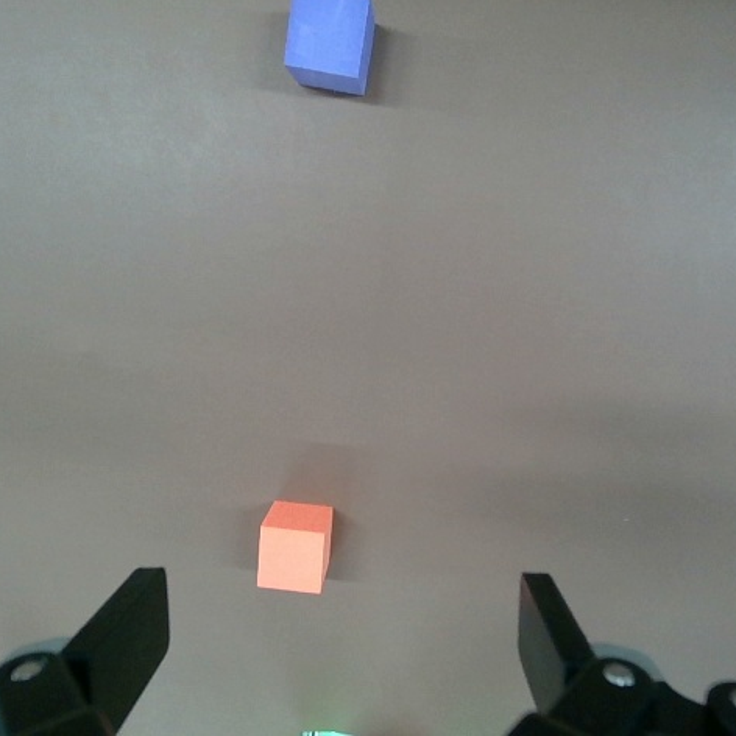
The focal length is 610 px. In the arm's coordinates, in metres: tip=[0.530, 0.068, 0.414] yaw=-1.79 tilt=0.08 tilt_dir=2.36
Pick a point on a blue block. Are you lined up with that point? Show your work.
Blue block: at (331, 22)
Going straight down, the gripper lands at: (392, 347)
Gap right in the image ≈ -0.043 m
Gap up in the image ≈ 0.264 m
Image right, in the arm's axes = (cos(yaw), sin(yaw)) = (cos(-1.79), sin(-1.79)) = (-0.217, -0.976)
Image up, in the arm's axes = (-sin(yaw), cos(yaw)) = (0.976, -0.217)
Move = gap right * image right + gap up * image up = -0.043 * (-0.217, -0.976) + 0.264 * (0.976, -0.217) = (0.267, -0.015) m
New position = tip + move = (0.530, 0.068) + (0.267, -0.015) = (0.797, 0.053) m
Distance to move = sqrt(0.267^2 + (-0.015)^2) = 0.267 m
Lined up (within 0.02 m)? 0.267 >= 0.02, so no
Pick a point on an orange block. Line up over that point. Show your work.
Orange block: at (297, 529)
Going straight down, the gripper lands at: (392, 347)
Gap right in the image ≈ -0.089 m
Gap up in the image ≈ -0.163 m
Image right, in the arm's axes = (cos(yaw), sin(yaw)) = (cos(-1.79), sin(-1.79)) = (-0.217, -0.976)
Image up, in the arm's axes = (-sin(yaw), cos(yaw)) = (0.976, -0.217)
Move = gap right * image right + gap up * image up = -0.089 * (-0.217, -0.976) + (-0.163) * (0.976, -0.217) = (-0.140, 0.122) m
New position = tip + move = (0.530, 0.068) + (-0.140, 0.122) = (0.390, 0.190) m
Distance to move = sqrt((-0.140)^2 + 0.122^2) = 0.186 m
Lined up before moving (within 0.02 m)? 0.186 >= 0.02, so no
